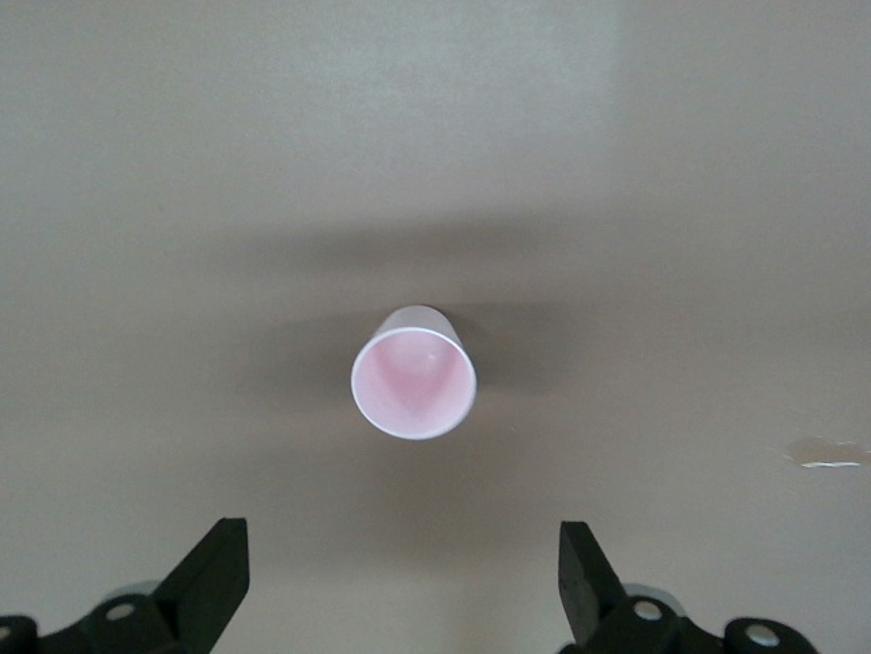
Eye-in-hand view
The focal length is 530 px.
the pink cup at x=413, y=375 ahead of fingertips along the approach axis - 23.4 cm
up/down move to align with the pink cup at x=413, y=375 (tool frame) - Up by 1.0 cm
